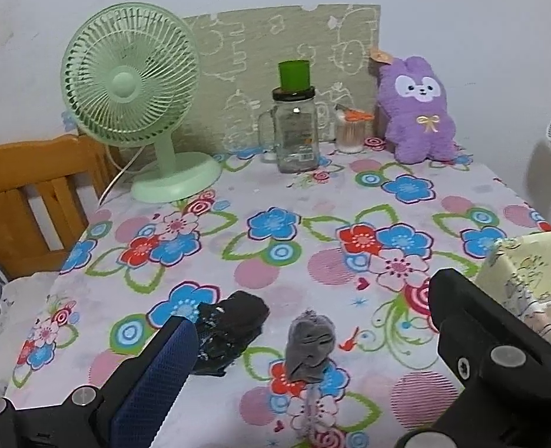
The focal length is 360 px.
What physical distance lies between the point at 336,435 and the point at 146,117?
1.471ft

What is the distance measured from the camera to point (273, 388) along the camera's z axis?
0.284 metres

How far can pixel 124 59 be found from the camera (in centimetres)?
41.8

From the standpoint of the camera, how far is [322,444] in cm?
23.3

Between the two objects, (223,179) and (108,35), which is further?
(223,179)

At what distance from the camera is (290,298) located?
1.218 ft

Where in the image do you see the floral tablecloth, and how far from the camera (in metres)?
(283, 217), 0.502 metres

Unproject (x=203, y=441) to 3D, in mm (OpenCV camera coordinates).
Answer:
(-64, 170, 248)

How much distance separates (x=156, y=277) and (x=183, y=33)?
12.46 inches

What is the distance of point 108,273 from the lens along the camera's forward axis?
17.35 inches

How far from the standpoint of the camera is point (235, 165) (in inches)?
26.56

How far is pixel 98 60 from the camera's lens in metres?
0.413

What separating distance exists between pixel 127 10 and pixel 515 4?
30.17 inches

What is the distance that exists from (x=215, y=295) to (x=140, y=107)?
27.6 cm

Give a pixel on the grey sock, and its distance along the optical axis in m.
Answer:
(309, 344), 0.263 m

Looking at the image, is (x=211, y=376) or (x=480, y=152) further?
(x=480, y=152)

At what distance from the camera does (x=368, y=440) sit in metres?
0.231

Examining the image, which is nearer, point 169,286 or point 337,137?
point 169,286

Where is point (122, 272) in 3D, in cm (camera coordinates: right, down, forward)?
(-20.2, 6.2, 44.2)
